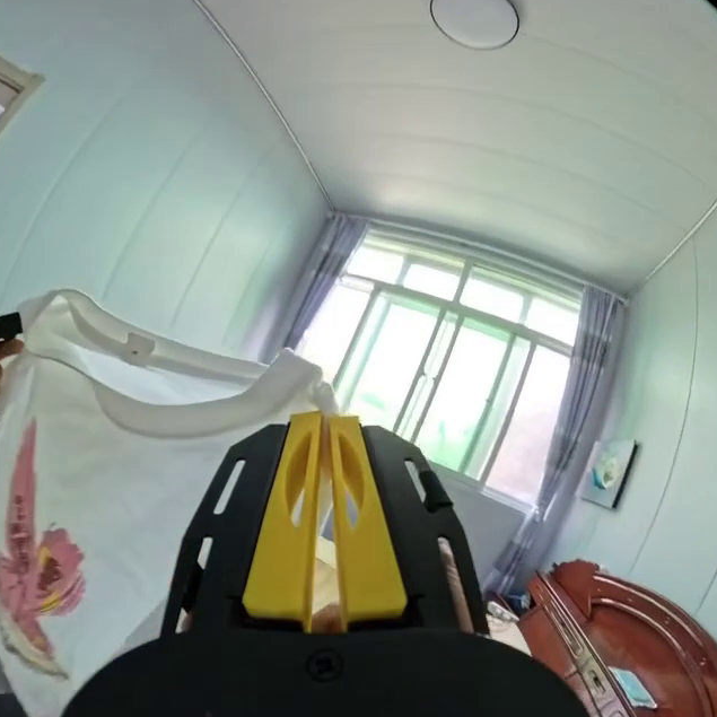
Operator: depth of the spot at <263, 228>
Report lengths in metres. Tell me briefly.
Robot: The camera is 2.79 metres from the spot at <263, 228>.
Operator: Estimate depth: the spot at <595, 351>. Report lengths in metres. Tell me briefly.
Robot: Maybe 2.56 metres.
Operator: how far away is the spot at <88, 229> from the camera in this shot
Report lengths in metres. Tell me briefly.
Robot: Close to 1.38 metres.
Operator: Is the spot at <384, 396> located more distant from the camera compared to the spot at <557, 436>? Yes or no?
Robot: yes
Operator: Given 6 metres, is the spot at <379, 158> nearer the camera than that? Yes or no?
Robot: yes
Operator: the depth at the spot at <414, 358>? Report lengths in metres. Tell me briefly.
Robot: Close to 3.20 metres.
